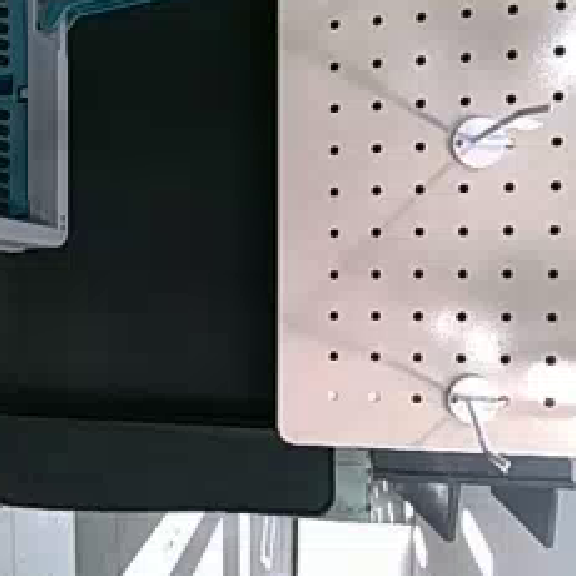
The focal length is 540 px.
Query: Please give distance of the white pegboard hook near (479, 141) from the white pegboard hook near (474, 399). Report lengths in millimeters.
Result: Approx. 173 millimeters
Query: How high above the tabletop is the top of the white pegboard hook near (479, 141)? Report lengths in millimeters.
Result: Approx. 93 millimeters
